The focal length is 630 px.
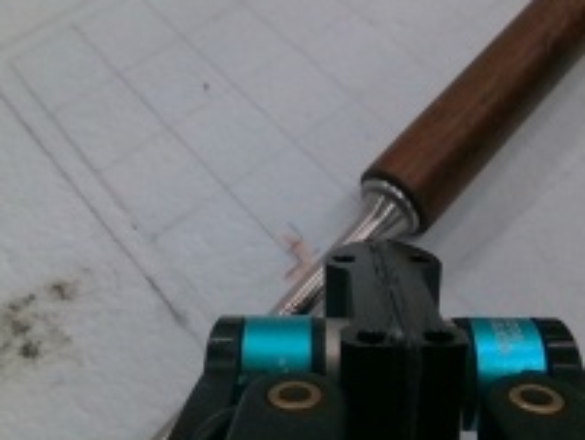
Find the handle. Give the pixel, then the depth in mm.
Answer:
(513, 91), 136 mm

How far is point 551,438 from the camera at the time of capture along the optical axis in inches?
2.38

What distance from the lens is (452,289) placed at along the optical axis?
124 mm

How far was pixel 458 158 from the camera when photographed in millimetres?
129

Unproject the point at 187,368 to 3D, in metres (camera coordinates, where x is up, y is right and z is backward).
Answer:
(-0.028, -0.020, -0.120)

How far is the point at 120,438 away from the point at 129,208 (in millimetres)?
51

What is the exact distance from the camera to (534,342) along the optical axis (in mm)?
77

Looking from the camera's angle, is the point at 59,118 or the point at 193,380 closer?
the point at 193,380

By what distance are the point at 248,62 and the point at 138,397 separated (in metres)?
0.088

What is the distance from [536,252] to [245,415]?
84 mm

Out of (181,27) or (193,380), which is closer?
(193,380)

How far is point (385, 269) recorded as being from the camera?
90 millimetres

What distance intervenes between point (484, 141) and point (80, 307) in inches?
3.54

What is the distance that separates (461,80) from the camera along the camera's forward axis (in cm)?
13.9

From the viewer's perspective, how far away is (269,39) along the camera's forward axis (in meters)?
0.168

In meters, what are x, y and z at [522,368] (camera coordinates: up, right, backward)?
(-0.018, 0.028, -0.076)

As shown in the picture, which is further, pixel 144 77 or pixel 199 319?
pixel 144 77

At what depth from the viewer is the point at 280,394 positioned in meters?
0.069
